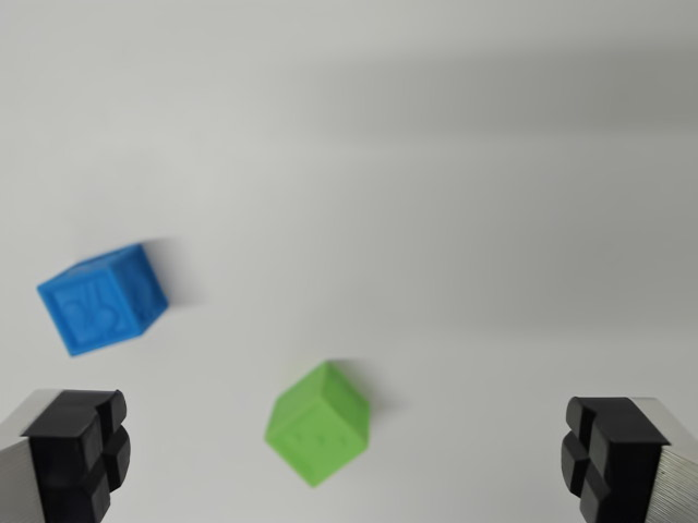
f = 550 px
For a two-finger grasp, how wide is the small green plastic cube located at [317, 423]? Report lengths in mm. 77 mm
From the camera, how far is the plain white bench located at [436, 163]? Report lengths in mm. 385 mm
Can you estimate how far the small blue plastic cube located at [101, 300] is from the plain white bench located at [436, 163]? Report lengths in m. 0.24 m
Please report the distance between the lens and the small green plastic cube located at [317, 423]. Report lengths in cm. 39 cm
